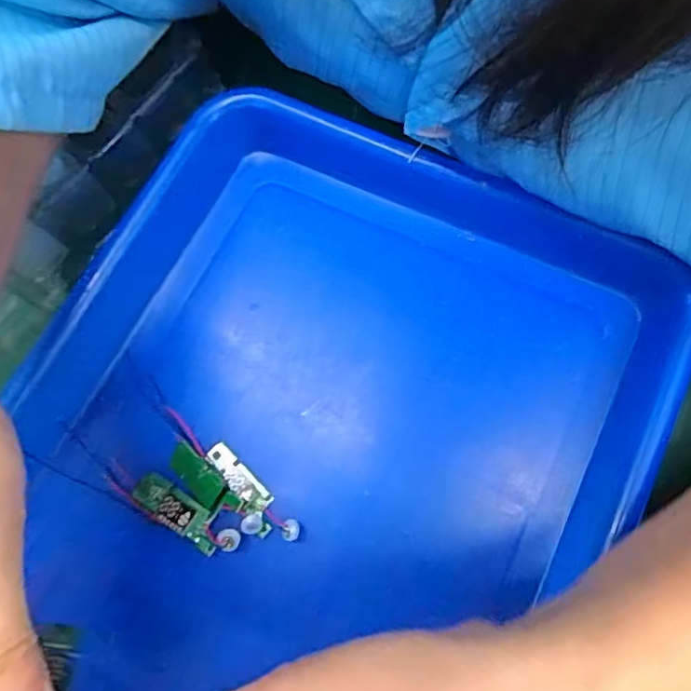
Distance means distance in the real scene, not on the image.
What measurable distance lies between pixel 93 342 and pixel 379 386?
0.127 meters

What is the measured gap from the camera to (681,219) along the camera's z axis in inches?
6.63

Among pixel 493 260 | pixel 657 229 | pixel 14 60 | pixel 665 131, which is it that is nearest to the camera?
pixel 665 131

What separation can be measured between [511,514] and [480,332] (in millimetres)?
80

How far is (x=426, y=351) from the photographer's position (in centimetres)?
25.0

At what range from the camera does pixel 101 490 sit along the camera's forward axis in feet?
0.800

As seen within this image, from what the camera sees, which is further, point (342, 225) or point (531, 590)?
point (342, 225)

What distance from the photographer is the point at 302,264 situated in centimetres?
26.3

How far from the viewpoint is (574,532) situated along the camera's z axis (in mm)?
208

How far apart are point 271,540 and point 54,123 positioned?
0.183 m

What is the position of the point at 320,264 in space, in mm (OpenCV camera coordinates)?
(-10, -39, 261)

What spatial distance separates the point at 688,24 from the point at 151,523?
251mm

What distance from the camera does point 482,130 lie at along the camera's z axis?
7.72 inches

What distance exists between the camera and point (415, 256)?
10.09 inches

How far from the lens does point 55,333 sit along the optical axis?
0.823 feet

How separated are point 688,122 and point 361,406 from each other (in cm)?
16.6

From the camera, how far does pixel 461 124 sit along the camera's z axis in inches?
7.87

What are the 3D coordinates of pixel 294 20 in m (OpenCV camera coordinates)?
(-0.019, -0.129, 0.214)

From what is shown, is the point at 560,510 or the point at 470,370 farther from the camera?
the point at 470,370

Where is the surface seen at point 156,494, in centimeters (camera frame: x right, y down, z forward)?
(-7.5, 6.1, 24.1)

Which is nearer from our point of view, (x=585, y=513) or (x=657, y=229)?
(x=657, y=229)

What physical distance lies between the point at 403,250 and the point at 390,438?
88 mm

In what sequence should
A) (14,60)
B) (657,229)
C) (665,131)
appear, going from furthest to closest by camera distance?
(14,60)
(657,229)
(665,131)
